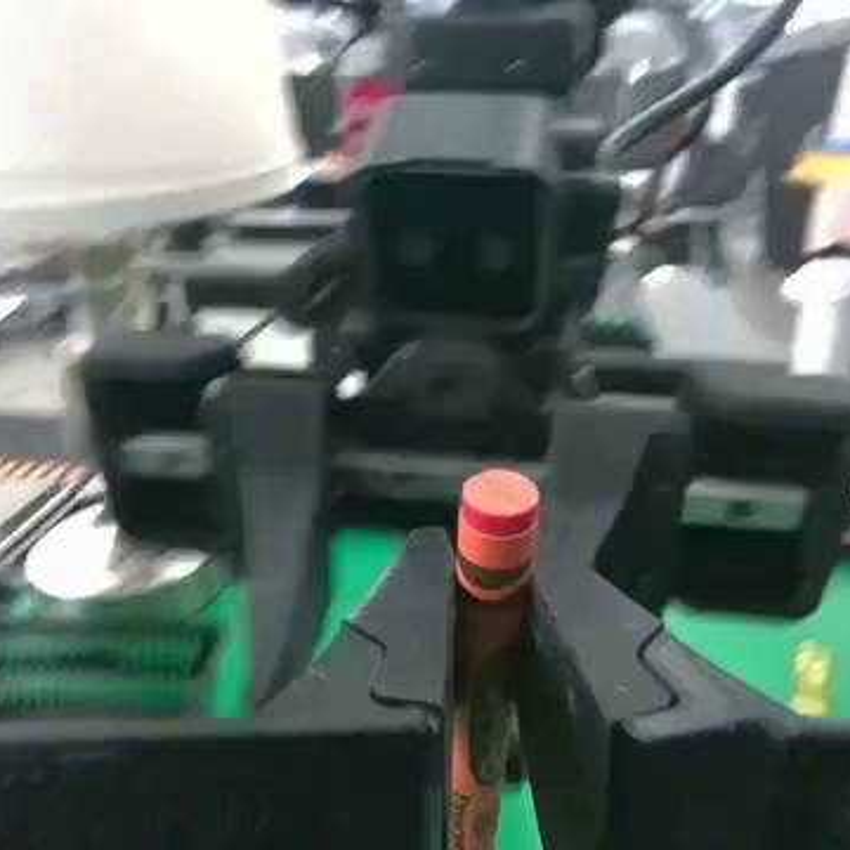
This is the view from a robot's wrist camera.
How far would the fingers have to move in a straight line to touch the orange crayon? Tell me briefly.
Roughly 2.6 centimetres.
